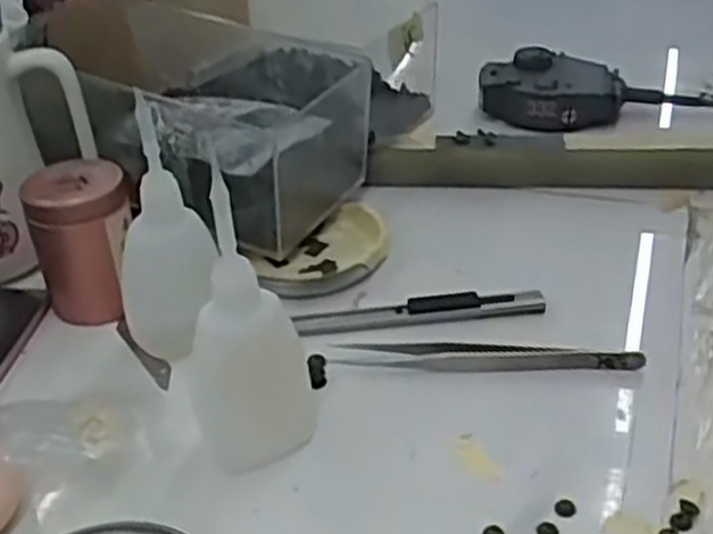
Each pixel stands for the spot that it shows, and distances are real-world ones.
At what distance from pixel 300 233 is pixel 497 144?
0.121 meters

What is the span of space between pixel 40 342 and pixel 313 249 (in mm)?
139

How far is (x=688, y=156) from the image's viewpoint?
0.481m

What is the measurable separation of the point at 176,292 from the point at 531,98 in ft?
0.889

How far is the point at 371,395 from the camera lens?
1.231ft

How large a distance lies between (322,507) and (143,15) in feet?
1.180

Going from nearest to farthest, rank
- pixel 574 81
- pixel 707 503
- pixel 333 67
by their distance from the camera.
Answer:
pixel 707 503, pixel 333 67, pixel 574 81

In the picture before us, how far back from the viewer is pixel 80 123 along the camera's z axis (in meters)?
0.447

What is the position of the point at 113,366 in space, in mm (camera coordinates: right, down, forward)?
(-106, 43, 399)

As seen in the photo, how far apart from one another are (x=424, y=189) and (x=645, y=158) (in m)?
0.119

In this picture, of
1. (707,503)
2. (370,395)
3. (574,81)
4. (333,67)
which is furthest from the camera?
(574,81)

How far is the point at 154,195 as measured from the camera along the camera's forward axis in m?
0.370

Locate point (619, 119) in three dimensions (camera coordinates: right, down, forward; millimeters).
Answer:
(163, -91, 565)

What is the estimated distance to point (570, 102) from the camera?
55.1 centimetres

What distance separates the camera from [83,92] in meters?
0.441

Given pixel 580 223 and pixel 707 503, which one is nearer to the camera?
pixel 707 503

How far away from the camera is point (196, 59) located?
58.3 cm

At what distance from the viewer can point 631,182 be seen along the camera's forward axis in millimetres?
497

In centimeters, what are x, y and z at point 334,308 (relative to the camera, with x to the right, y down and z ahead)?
(-1.0, 1.9, 42.2)

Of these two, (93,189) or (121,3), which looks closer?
(93,189)

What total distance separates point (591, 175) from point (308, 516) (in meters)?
0.265

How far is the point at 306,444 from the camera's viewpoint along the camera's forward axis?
13.91 inches

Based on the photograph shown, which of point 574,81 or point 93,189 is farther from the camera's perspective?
point 574,81
